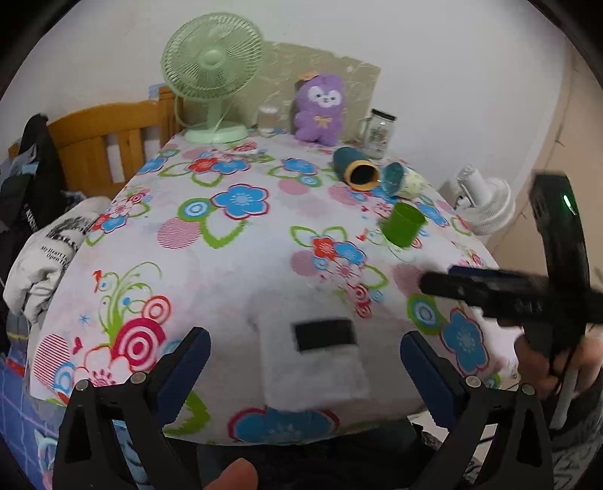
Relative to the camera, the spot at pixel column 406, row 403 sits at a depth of 15.9 cm.
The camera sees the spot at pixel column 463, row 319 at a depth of 23.6 cm.
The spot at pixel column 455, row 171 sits 79.1 cm from the camera.
